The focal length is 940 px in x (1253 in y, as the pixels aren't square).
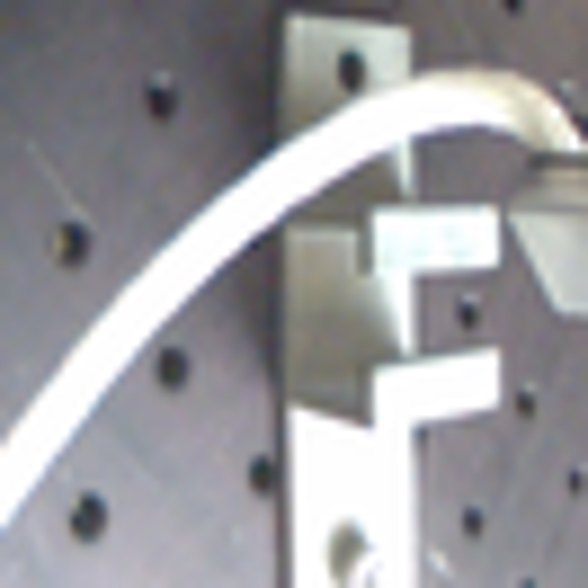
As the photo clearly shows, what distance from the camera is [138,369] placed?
15.7cm

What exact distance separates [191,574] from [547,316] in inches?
3.78

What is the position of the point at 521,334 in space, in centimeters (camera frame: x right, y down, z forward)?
(5.1, 0.7, 20.6)

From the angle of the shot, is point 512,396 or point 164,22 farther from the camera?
point 512,396

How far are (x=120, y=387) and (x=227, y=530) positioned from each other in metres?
0.029

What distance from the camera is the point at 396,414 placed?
0.500 ft

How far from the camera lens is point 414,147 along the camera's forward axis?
0.615 ft

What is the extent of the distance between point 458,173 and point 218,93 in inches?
2.27

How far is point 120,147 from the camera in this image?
0.154m

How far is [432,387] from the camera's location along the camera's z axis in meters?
0.156

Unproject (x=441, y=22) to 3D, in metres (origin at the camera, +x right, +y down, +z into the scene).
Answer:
(0.031, -0.043, 0.191)

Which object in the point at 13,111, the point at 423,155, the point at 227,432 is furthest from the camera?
the point at 423,155

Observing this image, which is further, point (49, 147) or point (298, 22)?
point (298, 22)

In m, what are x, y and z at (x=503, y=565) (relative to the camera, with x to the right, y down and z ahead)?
(0.047, 0.047, 0.205)

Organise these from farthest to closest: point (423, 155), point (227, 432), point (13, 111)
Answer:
point (423, 155), point (227, 432), point (13, 111)

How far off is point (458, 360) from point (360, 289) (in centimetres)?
2.4

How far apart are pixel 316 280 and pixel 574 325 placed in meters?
0.077

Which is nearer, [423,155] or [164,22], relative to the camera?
[164,22]

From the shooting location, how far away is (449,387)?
158mm

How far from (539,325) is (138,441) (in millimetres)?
98

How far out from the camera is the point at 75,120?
0.150m

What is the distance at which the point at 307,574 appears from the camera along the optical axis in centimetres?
17.2

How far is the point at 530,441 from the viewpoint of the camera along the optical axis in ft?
0.683
